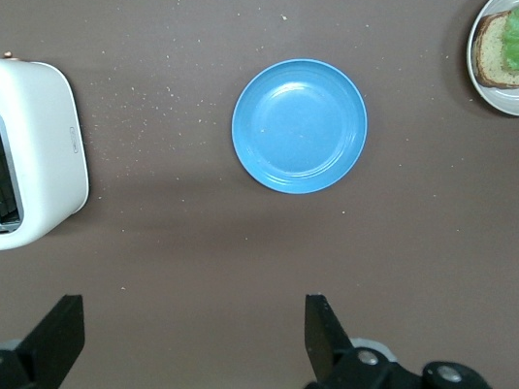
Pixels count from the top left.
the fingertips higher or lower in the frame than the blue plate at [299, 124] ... lower
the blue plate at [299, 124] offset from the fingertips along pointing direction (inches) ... 16.2
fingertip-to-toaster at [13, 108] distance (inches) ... 13.7
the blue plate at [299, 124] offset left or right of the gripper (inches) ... 5.1 to the right
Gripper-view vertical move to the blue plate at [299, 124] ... up
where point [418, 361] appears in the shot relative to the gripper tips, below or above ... below
